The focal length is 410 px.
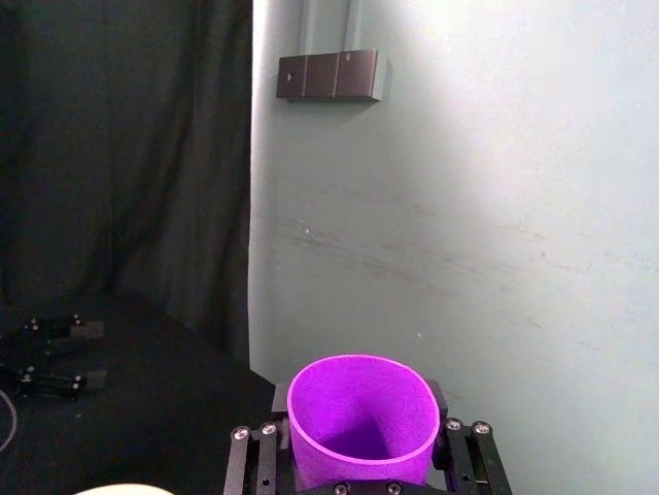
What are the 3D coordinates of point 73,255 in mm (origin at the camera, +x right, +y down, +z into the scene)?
(-533, 14, 840)

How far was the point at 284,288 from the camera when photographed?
39.49 inches

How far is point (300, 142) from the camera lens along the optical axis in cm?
93.1

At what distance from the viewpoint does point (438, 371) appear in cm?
75.9

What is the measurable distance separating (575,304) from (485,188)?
0.744ft

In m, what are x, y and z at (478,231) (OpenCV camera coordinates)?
(0.255, -0.029, 0.690)

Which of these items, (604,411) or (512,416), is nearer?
(604,411)

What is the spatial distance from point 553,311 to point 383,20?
0.61m

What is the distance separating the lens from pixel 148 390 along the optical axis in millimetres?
568

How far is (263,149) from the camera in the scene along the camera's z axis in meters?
1.01

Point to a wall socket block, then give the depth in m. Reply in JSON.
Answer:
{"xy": [330, 75], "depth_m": 0.824}

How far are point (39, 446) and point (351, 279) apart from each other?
58.1 cm

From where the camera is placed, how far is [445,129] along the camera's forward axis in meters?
0.71

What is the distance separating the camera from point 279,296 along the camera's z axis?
1020mm

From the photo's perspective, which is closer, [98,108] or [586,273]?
[586,273]

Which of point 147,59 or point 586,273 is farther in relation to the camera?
point 147,59

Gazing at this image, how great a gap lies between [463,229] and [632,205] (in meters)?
0.24

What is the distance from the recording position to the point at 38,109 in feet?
2.43

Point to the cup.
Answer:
[360, 425]
